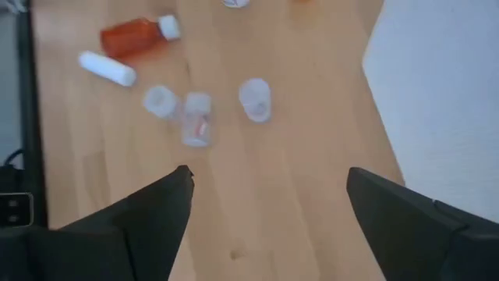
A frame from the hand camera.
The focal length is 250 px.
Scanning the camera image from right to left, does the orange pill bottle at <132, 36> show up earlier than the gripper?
no
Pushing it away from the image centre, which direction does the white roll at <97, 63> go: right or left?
left
